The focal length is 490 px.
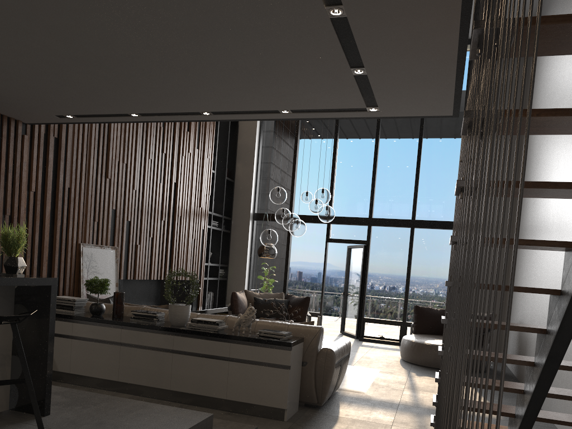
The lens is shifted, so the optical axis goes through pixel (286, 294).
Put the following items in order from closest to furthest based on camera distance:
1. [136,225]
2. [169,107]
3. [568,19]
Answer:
[568,19] → [169,107] → [136,225]

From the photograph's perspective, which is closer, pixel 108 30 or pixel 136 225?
pixel 108 30

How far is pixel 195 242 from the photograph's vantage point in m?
8.89

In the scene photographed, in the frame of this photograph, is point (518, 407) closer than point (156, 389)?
Yes

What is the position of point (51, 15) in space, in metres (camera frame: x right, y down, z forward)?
(-1.33, -1.57, 2.76)

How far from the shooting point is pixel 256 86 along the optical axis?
3.59 m

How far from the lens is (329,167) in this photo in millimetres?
10330

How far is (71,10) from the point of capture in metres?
2.68

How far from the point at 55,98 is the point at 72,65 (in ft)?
3.00

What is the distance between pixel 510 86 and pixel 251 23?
196 cm

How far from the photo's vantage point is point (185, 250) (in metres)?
8.55

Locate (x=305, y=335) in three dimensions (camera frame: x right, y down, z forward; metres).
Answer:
(0.18, 0.39, 4.61)

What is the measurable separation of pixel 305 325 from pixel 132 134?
4.11 meters

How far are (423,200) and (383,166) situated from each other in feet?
3.58

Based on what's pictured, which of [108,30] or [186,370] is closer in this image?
[108,30]

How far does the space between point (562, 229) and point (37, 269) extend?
5.79 m

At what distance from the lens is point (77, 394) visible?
377cm

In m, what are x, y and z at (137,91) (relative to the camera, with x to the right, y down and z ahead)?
(-1.18, -1.62, 3.90)

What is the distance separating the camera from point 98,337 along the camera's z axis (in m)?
4.82

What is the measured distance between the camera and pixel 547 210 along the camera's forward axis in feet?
20.1

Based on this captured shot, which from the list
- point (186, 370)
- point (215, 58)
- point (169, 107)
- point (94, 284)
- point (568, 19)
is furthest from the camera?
point (94, 284)

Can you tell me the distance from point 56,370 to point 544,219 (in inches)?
239

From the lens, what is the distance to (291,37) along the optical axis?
9.18 ft
